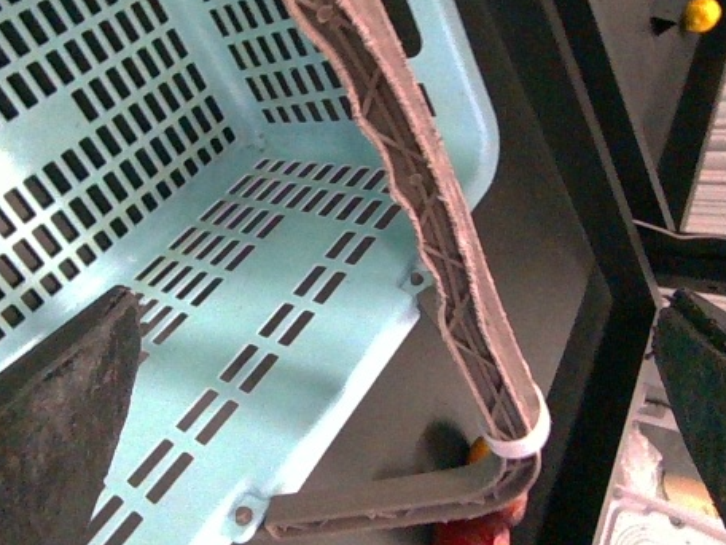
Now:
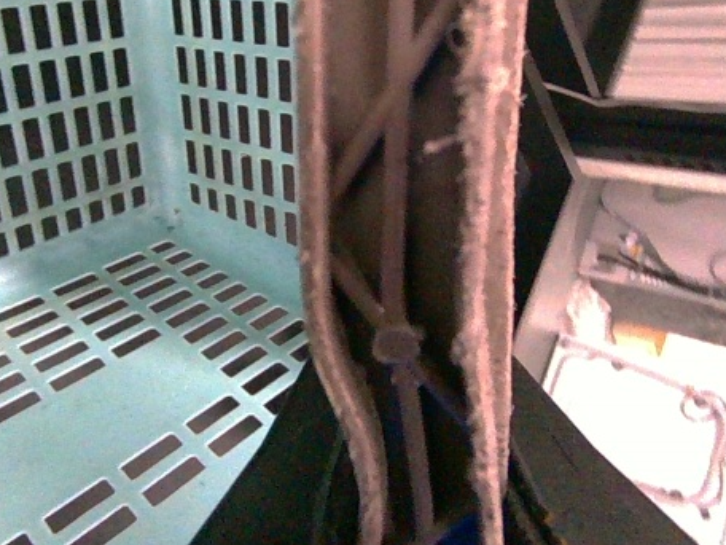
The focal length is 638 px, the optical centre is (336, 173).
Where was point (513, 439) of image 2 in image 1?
on the gripper
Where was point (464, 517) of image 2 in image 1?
on the gripper
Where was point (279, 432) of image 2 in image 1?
on the gripper
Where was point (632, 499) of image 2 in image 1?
on the gripper
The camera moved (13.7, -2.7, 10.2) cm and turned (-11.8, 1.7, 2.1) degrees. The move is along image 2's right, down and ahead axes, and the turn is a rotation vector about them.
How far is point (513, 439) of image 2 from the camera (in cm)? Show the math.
Match in image 1: it moves with the camera, so can't triangulate
Depth by eye ≈ 7.1 cm
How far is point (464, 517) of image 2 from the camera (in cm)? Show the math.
Match in image 1: it moves with the camera, so can't triangulate
Depth by eye ≈ 7.3 cm
